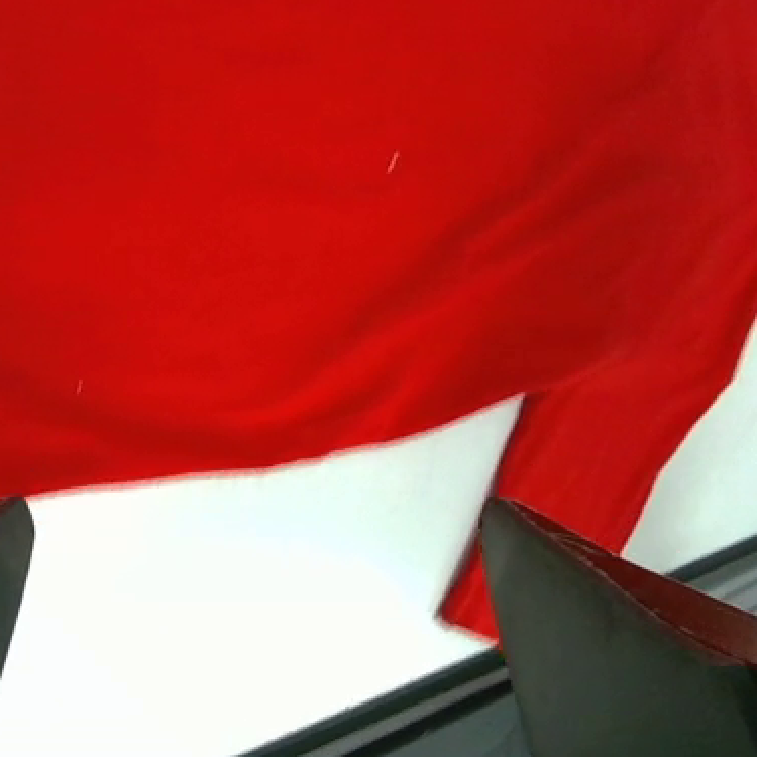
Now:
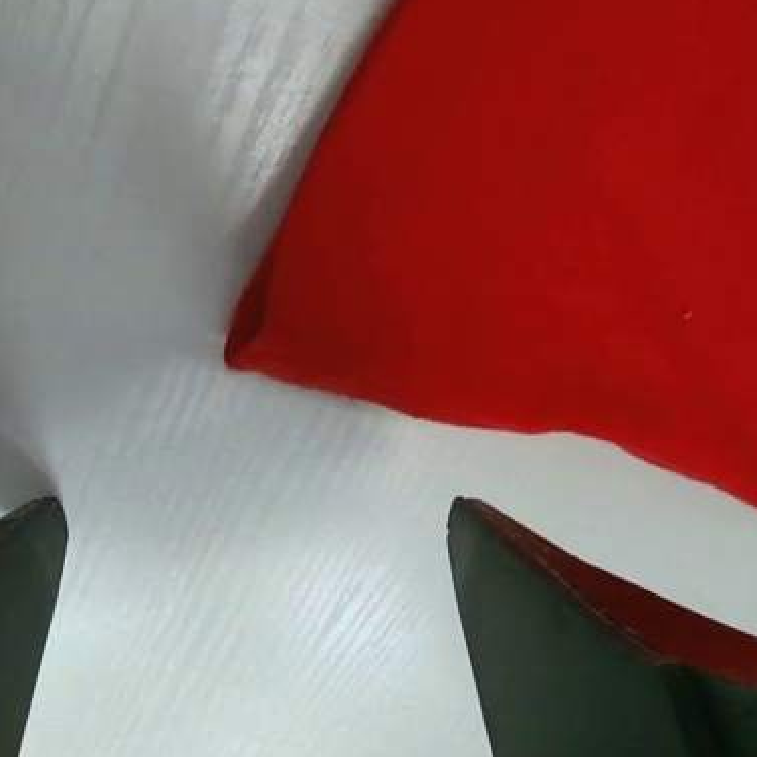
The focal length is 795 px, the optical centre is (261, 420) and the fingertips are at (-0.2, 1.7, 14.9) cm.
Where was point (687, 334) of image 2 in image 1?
[83, 399]
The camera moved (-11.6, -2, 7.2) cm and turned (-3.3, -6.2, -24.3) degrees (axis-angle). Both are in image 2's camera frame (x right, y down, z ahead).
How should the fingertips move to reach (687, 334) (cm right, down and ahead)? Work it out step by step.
Match in image 1: (83, 399)
Lens distortion: small
Corrected for the turn = (83, 399) rotated by (3.3, 6.2, 24.3) degrees = (202, 302)
Shift in x = 202 − 687 = -485 px
Pixels from centre = 202 − 261 = -59 px
Depth = (focal length × move right − pixels from centre × move ahead) / shift = (795 × (-11.6) − (-59) × 7.2) / (-485) = (-9222 − (-424.8)) / (-485) = -8797.2 / (-485) = 18.1 cm
Right of the camera = (x − centre x) × depth / focal length = (687 − 261) × 18.1 / 795 = 9.7 cm
Down from the camera = (y − centre y) × depth / focal length = (334 − 420) × 18.1 / 795 = -2.0 cm
Offset = (right, down, depth) − fingertips = (9.7, -2.0, 18.1) − (-0.2, 1.7, 14.9) = (9.9, -3.7, 3.2) cm
If I closed now, would that point be between the fingertips? no
